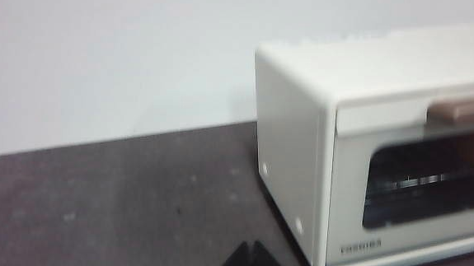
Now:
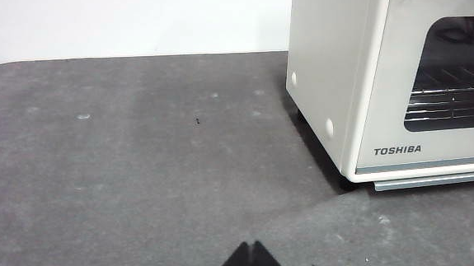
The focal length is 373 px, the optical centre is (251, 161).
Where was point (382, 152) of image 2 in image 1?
[347, 250]
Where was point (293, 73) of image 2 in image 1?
[264, 164]
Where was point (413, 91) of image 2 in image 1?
[366, 199]
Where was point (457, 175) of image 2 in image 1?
[417, 258]
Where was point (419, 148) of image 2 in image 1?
[379, 242]
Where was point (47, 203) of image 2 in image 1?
out of view
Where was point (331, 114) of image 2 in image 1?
[300, 214]
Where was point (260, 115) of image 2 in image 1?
[237, 199]
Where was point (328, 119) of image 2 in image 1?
[297, 219]
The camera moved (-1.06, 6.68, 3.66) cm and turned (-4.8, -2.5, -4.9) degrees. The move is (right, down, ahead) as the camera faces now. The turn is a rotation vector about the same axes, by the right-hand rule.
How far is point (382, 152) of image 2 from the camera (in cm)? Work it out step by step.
In image 1: (347, 250)
Lens distortion: small
Corrected for the turn = (347, 250) rotated by (4.8, 2.5, 4.9) degrees = (356, 227)
Disparity in y = 227 - 152 = 75 px
Pixels from centre = 227 - 161 = 66 px
Depth = (focal length * move down - pixels from centre * move ahead) / disparity = (373 * 6.68 - 66 * 3.66) / 75 = (2491.64 - 241.56) / 75 = 2250.08 / 75 = 30.0 cm
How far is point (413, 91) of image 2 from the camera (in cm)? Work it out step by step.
In image 1: (366, 199)
Lens distortion: small
Corrected for the turn = (366, 199) rotated by (4.8, 2.5, 4.9) degrees = (381, 178)
Disparity in y = 178 - 91 = 87 px
Pixels from centre = 178 - 161 = 17 px
Depth = (focal length * move down - pixels from centre * move ahead) / disparity = (373 * 6.68 - 17 * 3.66) / 87 = (2491.64 - 62.22) / 87 = 2429.42 / 87 = 27.9 cm
